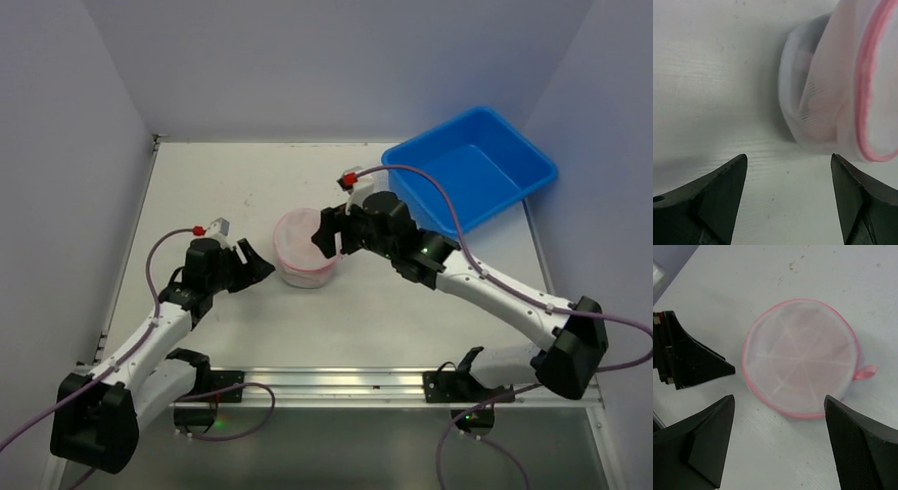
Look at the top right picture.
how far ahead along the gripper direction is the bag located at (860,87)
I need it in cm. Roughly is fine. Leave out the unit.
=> 2
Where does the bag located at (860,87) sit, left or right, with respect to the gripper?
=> right
